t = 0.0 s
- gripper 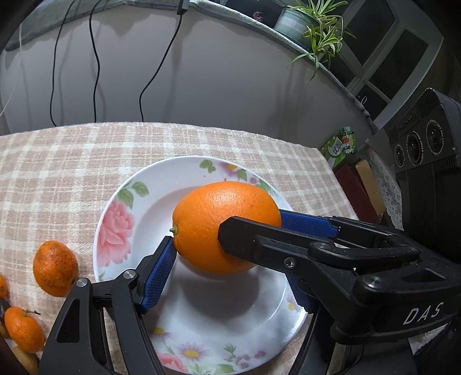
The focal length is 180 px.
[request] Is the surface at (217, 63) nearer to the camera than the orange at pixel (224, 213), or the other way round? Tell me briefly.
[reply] The orange at pixel (224, 213) is in front.
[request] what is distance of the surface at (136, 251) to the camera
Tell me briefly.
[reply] Approximately 0.107 m.
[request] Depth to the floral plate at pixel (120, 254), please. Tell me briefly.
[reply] Approximately 0.095 m.
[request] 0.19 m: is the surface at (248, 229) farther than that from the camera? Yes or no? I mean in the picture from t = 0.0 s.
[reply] No.
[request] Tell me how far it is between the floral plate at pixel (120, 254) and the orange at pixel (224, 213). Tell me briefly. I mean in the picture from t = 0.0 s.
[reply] That's roughly 0.073 m.
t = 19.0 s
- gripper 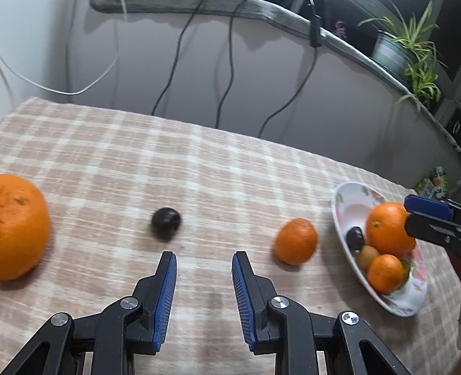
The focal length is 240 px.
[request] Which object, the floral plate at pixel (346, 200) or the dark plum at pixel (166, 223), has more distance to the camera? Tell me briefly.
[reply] The floral plate is further away.
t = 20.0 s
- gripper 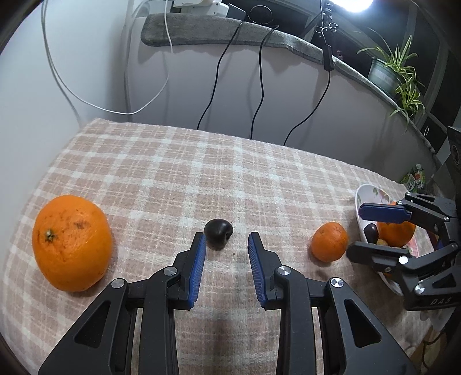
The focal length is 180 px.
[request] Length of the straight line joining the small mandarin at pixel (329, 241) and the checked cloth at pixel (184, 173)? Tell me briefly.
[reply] About 0.161 m, straight-line.
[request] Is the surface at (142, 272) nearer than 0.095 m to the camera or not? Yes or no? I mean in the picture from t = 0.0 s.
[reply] Yes.
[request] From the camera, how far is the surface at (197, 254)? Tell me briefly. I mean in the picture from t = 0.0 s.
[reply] 0.092 m.
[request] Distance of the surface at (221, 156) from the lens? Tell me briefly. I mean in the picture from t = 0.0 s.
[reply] It's 0.227 m away.
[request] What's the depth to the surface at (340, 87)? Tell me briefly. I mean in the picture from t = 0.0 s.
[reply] Looks like 0.431 m.
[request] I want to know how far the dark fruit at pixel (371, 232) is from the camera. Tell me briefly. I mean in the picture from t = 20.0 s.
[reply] I'd estimate 0.159 m.
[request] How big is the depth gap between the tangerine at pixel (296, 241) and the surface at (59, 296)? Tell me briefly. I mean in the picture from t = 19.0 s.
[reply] Close to 0.067 m.
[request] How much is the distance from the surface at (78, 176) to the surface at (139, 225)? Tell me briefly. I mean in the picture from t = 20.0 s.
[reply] About 0.109 m.
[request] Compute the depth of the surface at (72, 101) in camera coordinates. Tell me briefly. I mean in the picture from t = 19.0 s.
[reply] I'd say 0.398 m.
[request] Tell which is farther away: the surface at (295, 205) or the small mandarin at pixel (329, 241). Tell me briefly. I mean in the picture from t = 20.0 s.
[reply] Looks like the surface at (295, 205).
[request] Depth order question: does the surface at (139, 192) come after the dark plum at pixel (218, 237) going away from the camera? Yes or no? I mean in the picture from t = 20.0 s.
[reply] Yes.
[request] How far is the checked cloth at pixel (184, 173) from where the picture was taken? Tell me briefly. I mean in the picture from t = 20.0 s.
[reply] That's 0.190 m.
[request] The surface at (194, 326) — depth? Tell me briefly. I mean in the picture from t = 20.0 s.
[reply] Approximately 0.098 m.
